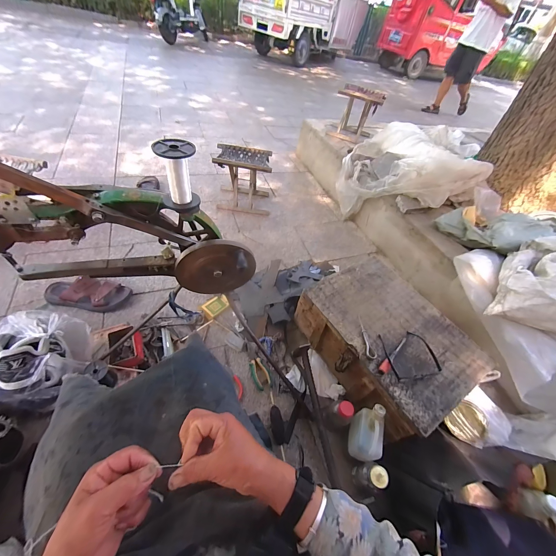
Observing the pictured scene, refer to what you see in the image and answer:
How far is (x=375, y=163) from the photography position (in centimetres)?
139.0

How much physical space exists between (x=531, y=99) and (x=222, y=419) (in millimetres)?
1809

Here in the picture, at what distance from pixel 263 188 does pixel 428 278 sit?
1.091m

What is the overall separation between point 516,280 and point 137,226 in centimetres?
107.3

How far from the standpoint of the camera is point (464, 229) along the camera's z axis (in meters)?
1.074

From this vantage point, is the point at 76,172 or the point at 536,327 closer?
the point at 536,327

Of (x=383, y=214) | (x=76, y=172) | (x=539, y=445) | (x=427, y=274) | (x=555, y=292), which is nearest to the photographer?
(x=539, y=445)

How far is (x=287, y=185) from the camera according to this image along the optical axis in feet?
5.679

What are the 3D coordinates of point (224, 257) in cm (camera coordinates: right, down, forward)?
(-11.3, -4.2, 54.1)

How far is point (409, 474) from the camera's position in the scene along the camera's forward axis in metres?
0.646

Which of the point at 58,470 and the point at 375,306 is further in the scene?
the point at 375,306

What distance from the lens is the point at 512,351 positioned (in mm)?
765

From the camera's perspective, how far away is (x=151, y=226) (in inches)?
18.09

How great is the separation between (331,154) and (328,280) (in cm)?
109.2

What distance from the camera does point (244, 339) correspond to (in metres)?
0.948

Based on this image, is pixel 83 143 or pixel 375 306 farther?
pixel 83 143

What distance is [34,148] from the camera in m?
1.756

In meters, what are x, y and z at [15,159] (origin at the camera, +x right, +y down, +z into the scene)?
(-1.151, -0.519, 1.129)

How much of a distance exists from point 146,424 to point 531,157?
5.953 ft

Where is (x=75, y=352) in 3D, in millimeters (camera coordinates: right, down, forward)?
(-663, 244, 845)

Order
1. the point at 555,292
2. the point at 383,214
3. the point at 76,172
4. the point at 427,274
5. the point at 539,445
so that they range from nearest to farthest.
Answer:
the point at 539,445 → the point at 555,292 → the point at 427,274 → the point at 383,214 → the point at 76,172

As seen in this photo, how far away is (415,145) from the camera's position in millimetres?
1307

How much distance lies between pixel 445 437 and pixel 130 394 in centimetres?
82.4
